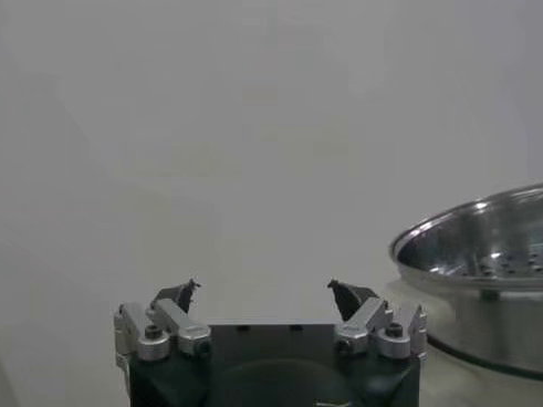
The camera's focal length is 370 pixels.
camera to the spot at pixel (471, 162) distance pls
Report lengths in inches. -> 25.6 inches
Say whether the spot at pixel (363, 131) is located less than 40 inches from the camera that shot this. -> yes
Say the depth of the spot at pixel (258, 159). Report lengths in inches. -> 24.3 inches
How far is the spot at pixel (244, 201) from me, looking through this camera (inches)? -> 24.6 inches
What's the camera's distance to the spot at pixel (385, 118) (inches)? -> 24.8 inches
